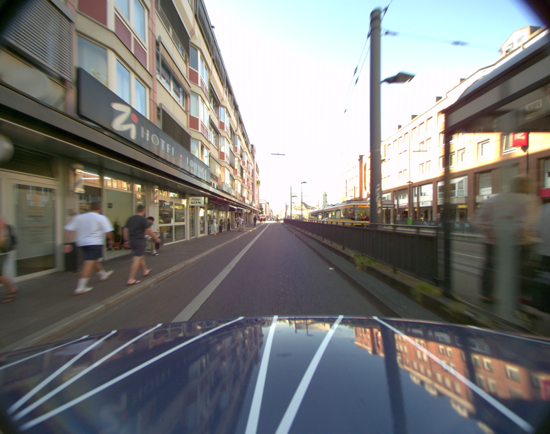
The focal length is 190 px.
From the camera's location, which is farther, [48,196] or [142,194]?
[142,194]

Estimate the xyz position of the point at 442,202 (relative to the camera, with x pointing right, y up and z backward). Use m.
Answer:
(21.63, 2.23, -25.12)

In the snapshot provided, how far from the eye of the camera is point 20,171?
4840mm

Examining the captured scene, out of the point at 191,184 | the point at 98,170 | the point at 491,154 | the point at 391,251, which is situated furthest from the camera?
the point at 491,154

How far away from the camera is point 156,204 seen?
8405mm

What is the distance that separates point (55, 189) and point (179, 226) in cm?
622

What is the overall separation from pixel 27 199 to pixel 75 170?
115 centimetres

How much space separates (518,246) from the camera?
6.48 ft

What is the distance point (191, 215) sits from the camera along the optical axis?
13.5 m

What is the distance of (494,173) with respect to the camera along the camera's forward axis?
779 inches

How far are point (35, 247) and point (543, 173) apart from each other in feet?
100

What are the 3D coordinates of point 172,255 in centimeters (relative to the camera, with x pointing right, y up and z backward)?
(-432, -152, -804)

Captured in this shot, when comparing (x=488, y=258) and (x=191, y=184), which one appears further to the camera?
(x=191, y=184)

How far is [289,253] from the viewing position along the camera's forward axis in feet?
28.7

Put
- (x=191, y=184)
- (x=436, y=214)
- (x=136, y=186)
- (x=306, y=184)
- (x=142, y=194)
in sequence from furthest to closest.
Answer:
(x=436, y=214) > (x=306, y=184) > (x=191, y=184) > (x=136, y=186) > (x=142, y=194)

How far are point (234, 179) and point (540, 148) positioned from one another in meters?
28.9

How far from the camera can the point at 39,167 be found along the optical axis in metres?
4.86

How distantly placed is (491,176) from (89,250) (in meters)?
31.3

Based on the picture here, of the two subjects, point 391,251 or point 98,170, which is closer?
point 391,251

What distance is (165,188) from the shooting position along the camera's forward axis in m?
9.37

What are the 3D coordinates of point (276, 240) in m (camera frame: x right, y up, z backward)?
(0.02, -1.52, -13.91)

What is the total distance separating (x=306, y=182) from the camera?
18.0 meters

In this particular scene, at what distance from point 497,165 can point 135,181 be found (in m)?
30.2
